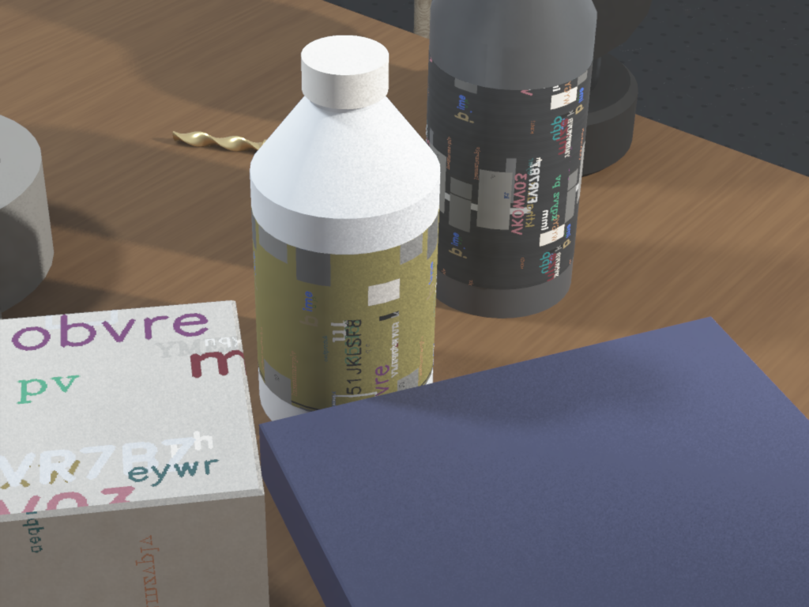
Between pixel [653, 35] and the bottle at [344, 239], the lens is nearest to the bottle at [344, 239].
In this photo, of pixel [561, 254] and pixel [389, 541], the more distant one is pixel [561, 254].
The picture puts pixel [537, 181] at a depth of 64 cm.
